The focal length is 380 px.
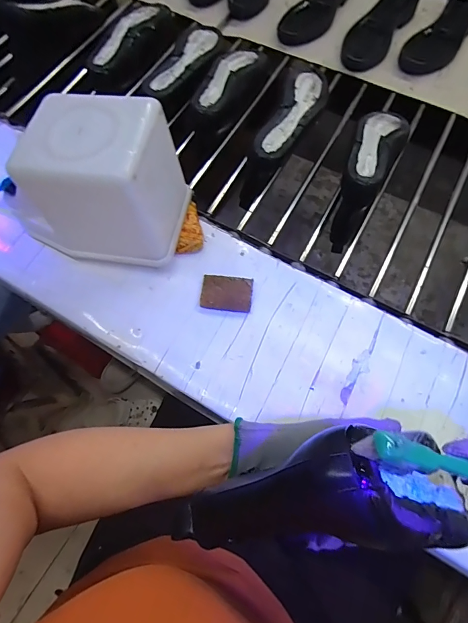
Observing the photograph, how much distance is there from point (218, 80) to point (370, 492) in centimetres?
69.6

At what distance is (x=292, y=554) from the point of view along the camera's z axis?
48.2 cm

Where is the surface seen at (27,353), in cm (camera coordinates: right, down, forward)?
(-71.8, 14.6, 131.1)

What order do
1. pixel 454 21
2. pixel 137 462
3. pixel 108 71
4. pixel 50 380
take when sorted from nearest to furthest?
pixel 137 462 → pixel 108 71 → pixel 454 21 → pixel 50 380

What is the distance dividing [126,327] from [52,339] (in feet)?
3.004

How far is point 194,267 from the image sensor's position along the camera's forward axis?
0.551 metres

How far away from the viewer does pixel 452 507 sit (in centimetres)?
26.3

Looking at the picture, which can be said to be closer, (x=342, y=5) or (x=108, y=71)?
(x=108, y=71)

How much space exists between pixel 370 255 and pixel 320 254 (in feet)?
0.368

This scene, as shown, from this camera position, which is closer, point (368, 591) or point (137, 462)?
point (137, 462)

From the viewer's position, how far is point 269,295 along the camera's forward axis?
0.527 metres

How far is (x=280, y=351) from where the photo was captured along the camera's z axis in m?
0.496

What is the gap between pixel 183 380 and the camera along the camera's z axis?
483 millimetres

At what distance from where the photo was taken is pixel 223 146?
691 mm

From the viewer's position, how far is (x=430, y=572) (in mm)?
853

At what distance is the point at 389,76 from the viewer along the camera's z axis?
0.748 m

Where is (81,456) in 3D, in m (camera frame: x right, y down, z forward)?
(-0.124, 0.119, 0.307)

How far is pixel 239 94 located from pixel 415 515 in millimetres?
698

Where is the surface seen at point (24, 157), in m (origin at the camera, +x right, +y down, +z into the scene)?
(-0.231, -0.170, 0.415)

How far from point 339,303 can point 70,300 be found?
37.2cm

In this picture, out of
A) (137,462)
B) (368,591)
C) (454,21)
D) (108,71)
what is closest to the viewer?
(137,462)

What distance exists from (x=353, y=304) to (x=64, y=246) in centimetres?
40.9

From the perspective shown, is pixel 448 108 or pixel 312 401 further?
pixel 448 108
